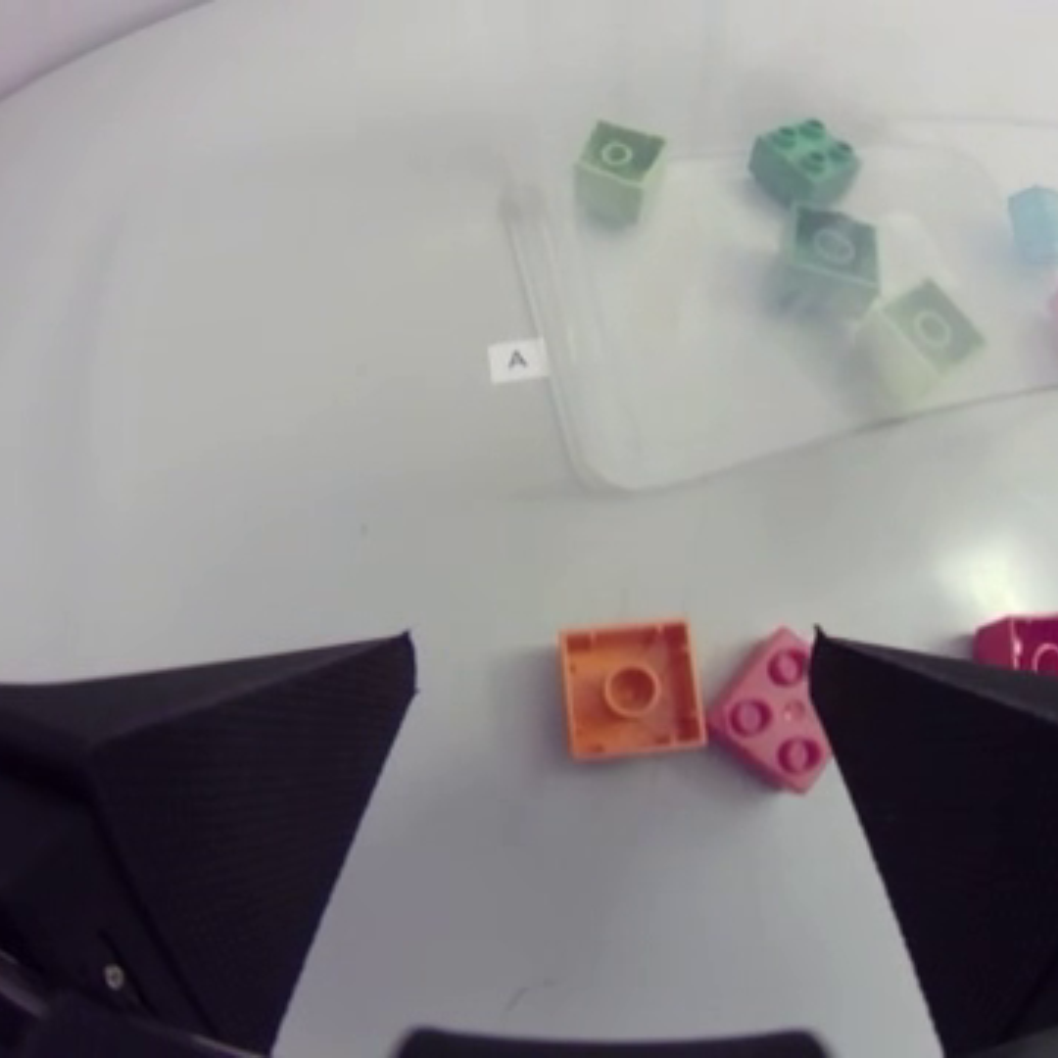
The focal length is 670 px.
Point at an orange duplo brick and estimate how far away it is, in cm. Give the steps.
Pixel: (627, 665)
Edge pixels: (566, 696), (695, 682)
Apparent size = sqrt((695 - 566)^2 + (696 - 682)^2) = 130 px
Physical size ≈ 3.1 cm
Distance from the camera = focal length * physical size / apparent size = 670 * 3.1 / 130 = 16.0 cm
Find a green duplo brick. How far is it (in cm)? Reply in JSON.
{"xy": [830, 245], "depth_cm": 20.2}
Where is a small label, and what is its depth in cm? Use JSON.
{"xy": [515, 357], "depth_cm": 20.9}
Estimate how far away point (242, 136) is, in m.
0.255
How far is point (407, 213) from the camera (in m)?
0.233
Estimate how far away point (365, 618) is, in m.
0.175
